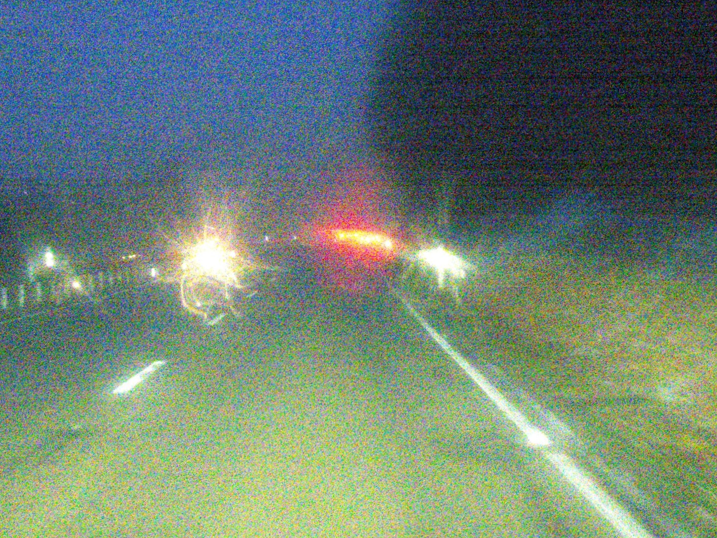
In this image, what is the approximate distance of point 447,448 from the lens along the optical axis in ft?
40.2

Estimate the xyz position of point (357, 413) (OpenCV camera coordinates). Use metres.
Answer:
(0.00, 1.20, 14.41)

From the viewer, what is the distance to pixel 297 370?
1897 centimetres

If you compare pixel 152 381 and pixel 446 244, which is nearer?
pixel 152 381

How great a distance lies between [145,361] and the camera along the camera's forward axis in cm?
1998

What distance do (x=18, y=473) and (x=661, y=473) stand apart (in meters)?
4.01

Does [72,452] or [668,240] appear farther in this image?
[668,240]

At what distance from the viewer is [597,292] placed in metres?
23.5

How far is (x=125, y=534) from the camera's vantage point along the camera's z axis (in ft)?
28.8

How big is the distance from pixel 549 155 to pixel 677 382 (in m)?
34.4

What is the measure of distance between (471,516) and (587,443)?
328 centimetres

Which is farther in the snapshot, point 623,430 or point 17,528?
point 623,430

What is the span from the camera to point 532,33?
1858 inches

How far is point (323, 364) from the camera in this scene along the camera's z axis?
19223 mm

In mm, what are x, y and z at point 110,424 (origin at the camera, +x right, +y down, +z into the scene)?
(-1948, 1216, 13457)

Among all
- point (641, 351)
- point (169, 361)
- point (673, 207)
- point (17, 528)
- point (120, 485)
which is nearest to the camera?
point (17, 528)

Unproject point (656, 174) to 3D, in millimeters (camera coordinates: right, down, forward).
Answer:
(5589, -1766, 32435)

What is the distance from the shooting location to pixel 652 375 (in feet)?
49.6

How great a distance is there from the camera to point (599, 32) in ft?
155

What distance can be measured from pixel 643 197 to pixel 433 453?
21523 mm

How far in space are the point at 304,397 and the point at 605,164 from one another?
890 inches

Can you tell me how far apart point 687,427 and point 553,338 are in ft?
30.5

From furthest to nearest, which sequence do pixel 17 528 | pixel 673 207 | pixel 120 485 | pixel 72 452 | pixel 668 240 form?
pixel 673 207 > pixel 668 240 > pixel 72 452 > pixel 120 485 > pixel 17 528
